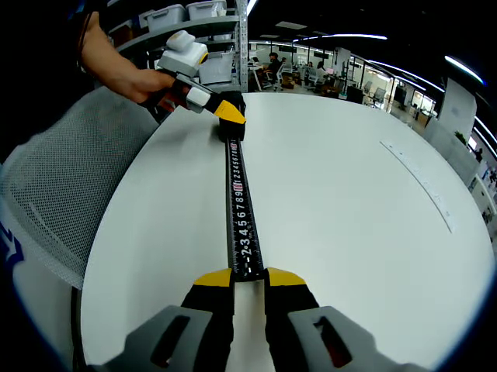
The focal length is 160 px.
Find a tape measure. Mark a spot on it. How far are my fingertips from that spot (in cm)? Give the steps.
Where the fingertips would meet: pixel (256, 265), depth ≈ 12.5 cm
Tape measure: pixel (247, 266), depth ≈ 11.8 cm
Ahead = object depth - fingertip depth = 11.8 - 12.5 = -0.7 cm
Right of the fingertips ≈ -0.7 cm
Down from the fingertips ≈ -0.3 cm
Total distance = sqrt(ahead^2 + right^2 + down^2) = sqrt((-0.7)^2 + (-0.7)^2 + (-0.3)^2) = 1.0 cm
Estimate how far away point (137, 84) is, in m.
0.168
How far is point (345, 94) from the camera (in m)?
3.632
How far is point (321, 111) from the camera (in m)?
0.438
